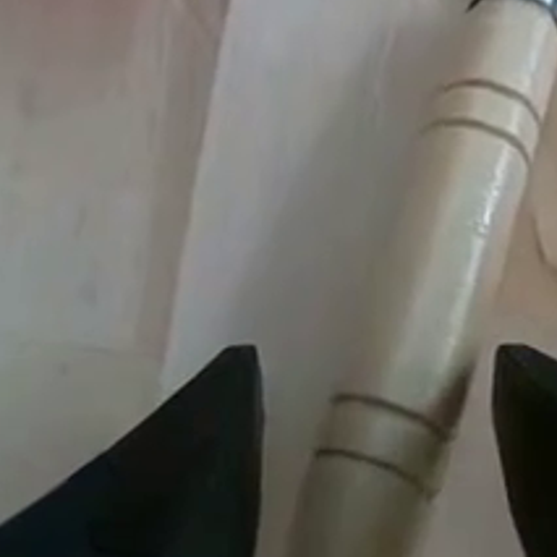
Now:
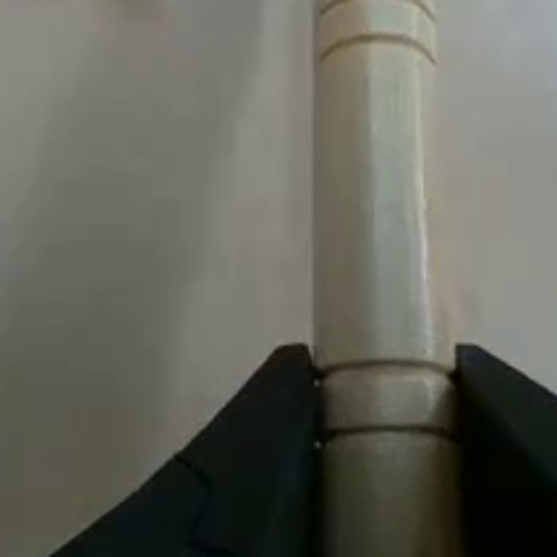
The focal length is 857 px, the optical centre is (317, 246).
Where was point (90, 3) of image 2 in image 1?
out of view
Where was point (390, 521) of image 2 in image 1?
moved
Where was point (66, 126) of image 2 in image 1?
out of view
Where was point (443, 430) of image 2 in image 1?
on the gripper
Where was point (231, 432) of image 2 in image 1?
on the gripper
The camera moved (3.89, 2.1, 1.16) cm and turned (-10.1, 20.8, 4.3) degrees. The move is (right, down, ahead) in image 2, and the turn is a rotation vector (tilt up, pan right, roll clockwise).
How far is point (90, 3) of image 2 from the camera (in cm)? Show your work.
In image 1: out of view, so can't triangulate
Depth by eye: about 12.7 cm
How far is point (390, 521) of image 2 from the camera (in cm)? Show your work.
In image 1: it moved, so can't triangulate
Depth by eye: about 8.9 cm
